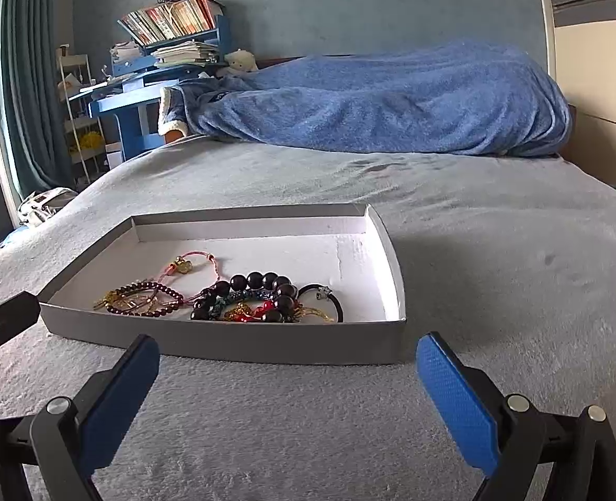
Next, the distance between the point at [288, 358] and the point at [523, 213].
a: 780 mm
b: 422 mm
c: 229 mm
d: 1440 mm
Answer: b: 422 mm
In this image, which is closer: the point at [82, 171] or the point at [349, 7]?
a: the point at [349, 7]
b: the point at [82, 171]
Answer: a: the point at [349, 7]
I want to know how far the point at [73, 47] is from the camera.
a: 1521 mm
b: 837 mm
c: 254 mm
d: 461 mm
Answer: a: 1521 mm
